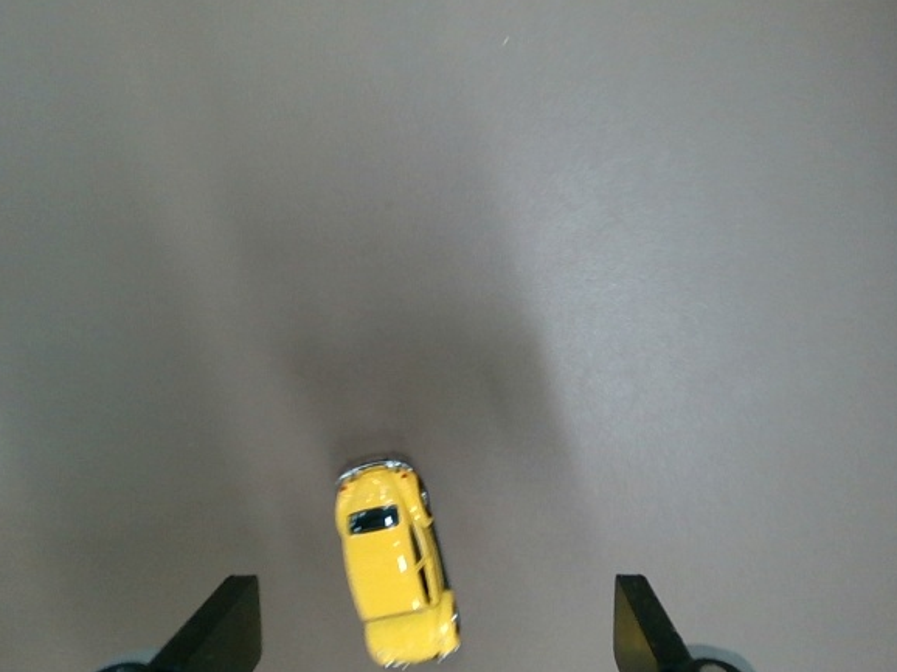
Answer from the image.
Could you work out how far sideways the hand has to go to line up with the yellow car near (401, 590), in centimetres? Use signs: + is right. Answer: -2.7
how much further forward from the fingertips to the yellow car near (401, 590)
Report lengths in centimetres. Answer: 12.3
